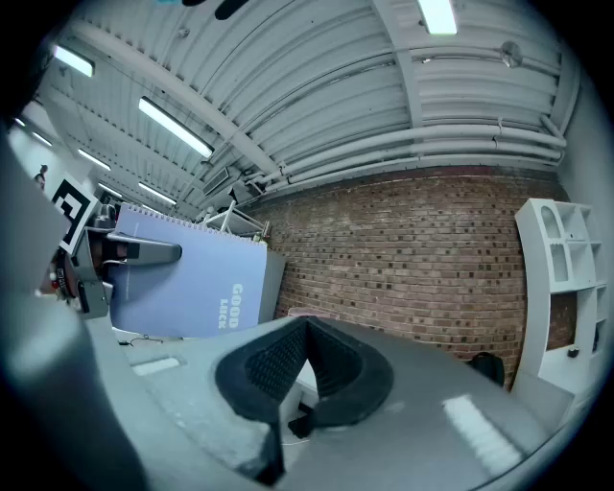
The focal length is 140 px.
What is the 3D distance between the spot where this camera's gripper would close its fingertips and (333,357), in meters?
0.042

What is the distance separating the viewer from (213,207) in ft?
7.417

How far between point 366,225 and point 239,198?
90.66 inches

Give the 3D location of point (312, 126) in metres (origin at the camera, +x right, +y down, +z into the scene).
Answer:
(0.063, -1.374, 1.394)

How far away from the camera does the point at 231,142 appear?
1.516 m

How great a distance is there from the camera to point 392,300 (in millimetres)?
998

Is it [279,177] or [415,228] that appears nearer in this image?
[415,228]

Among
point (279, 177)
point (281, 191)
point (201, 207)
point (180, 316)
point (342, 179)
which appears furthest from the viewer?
point (201, 207)

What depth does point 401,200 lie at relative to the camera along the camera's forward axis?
1.211 metres

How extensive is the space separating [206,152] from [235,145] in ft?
1.305

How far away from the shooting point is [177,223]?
174 millimetres

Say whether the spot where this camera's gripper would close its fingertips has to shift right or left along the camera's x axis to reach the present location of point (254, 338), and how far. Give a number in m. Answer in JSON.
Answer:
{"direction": "left", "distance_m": 0.022}

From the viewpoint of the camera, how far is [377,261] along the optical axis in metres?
1.168

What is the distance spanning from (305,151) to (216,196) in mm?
2061

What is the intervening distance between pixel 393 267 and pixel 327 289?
2.026 ft

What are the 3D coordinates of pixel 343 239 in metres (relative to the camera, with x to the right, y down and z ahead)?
(0.368, -0.061, 1.409)

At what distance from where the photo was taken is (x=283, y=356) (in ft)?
0.240

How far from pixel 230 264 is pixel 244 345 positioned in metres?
0.204

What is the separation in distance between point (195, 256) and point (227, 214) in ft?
5.220

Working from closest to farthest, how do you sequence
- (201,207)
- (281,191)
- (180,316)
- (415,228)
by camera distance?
1. (180,316)
2. (415,228)
3. (281,191)
4. (201,207)

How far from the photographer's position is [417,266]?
978 millimetres

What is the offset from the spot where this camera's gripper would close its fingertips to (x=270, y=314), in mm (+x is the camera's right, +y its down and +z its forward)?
(-382, 675, 1325)

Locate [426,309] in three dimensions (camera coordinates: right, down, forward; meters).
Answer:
(0.883, 0.472, 0.842)

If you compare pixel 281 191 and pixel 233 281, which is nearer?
pixel 233 281

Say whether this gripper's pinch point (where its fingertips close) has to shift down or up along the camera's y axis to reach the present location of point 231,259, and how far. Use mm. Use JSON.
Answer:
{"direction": "up", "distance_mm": 28}

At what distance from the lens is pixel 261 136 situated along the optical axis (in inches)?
63.13

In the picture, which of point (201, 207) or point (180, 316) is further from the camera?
point (201, 207)
